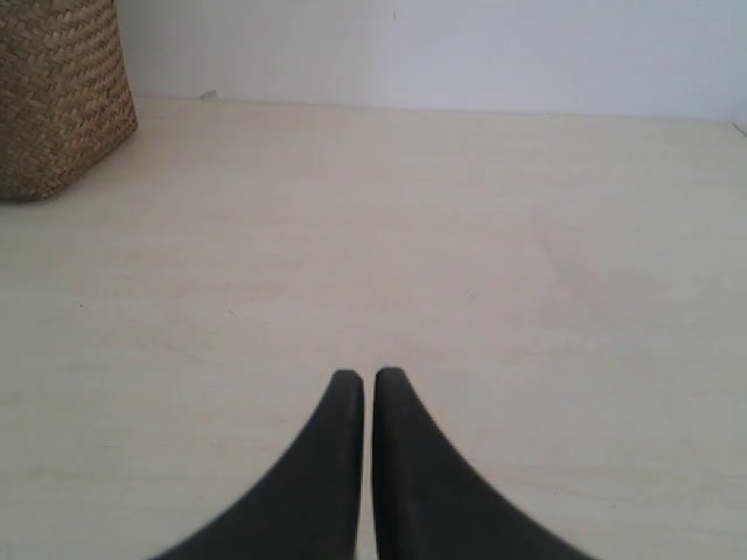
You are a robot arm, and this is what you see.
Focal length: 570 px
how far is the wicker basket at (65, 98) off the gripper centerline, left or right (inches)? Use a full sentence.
The horizontal offset in the image from the tool tip to the wicker basket at (65, 98) is 9.2in left.

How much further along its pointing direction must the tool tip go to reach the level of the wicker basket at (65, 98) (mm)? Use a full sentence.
The approach depth from the fingertips to the wicker basket at (65, 98) is about 371mm.

